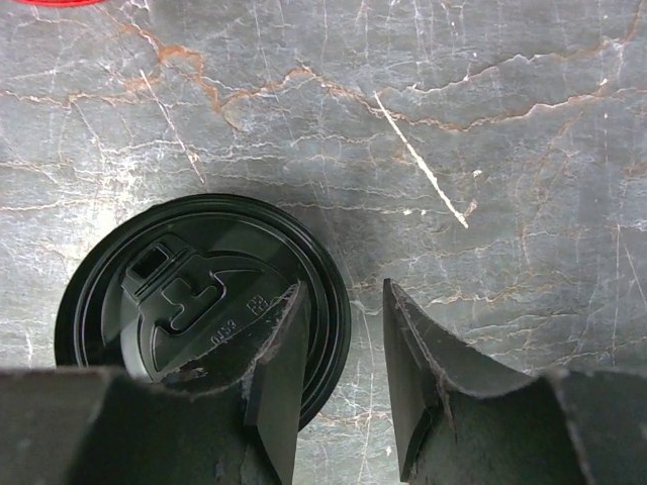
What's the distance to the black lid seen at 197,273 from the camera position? roughly 15.2 centimeters
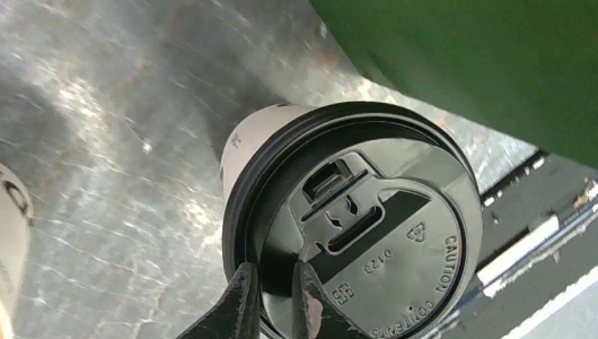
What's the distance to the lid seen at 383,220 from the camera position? roughly 15.2 centimeters
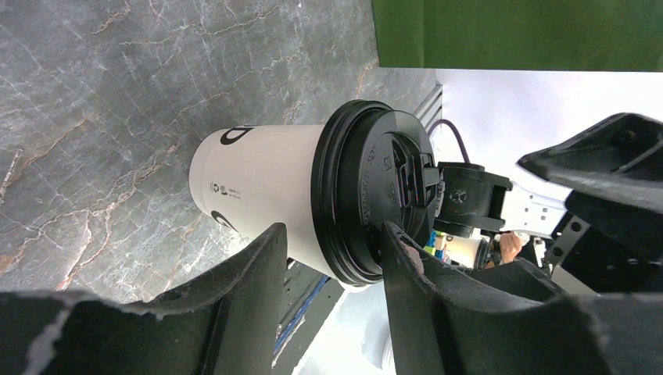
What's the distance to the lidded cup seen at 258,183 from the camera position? roughly 16.0 centimeters
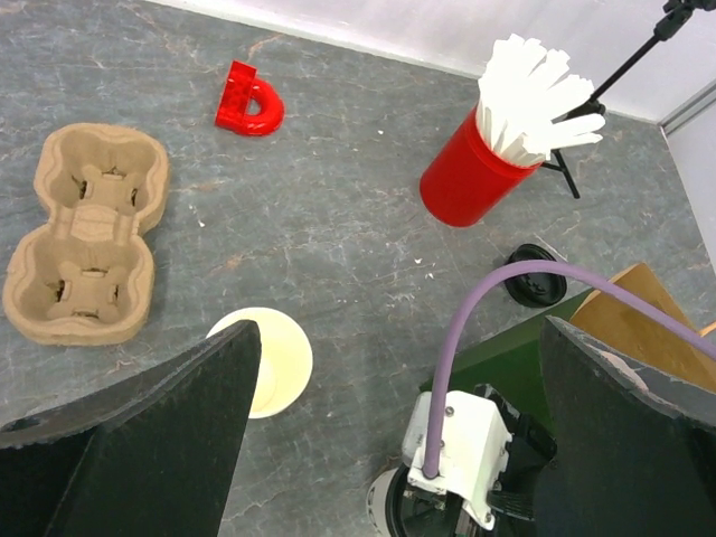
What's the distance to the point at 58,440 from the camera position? roughly 6.8 centimeters
